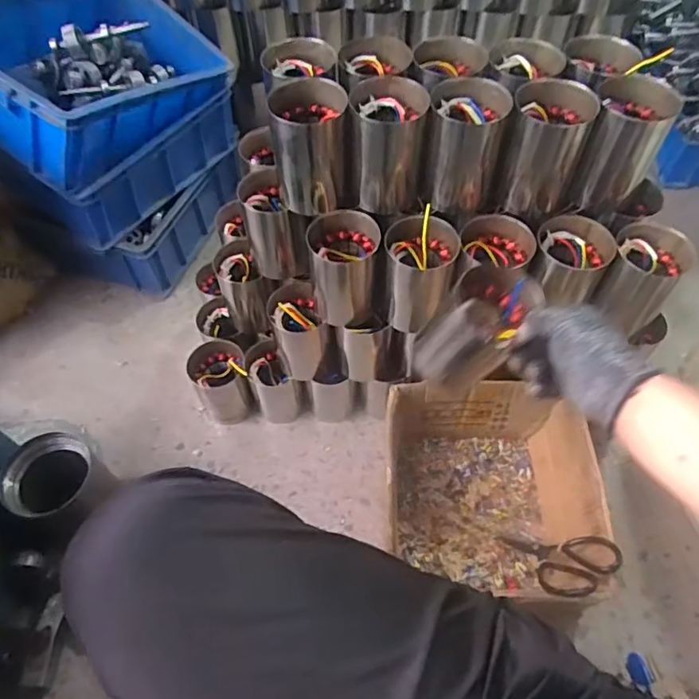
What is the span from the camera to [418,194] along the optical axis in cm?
71.3

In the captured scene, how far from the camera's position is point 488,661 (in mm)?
395

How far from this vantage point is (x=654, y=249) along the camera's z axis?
710 millimetres

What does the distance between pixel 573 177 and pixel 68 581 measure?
26.73 inches

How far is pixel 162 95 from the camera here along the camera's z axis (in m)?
0.954

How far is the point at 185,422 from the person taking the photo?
0.987 metres

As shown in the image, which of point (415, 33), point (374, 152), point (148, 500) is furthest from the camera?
point (415, 33)

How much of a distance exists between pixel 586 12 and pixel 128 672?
1.393 meters

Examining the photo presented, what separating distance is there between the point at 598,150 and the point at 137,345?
0.859 m

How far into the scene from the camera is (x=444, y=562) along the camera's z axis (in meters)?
0.831

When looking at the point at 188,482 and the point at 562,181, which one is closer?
the point at 188,482

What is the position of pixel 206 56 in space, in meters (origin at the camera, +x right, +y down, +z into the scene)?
(-0.280, -0.575, 1.078)

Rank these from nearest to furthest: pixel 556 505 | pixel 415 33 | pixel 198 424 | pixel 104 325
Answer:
1. pixel 556 505
2. pixel 198 424
3. pixel 104 325
4. pixel 415 33

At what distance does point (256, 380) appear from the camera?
36.21 inches

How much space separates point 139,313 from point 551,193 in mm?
810

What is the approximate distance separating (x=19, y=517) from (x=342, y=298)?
521 mm

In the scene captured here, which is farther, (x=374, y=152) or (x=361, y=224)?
(x=361, y=224)

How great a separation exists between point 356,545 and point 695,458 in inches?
10.60

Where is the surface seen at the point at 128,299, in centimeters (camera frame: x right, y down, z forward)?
(-45.6, -10.3, 113.5)

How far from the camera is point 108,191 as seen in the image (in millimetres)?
939

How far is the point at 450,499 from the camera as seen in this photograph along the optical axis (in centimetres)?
88.4

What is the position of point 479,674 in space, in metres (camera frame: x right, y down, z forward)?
(0.091, 0.228, 0.385)

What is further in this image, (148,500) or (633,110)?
(633,110)
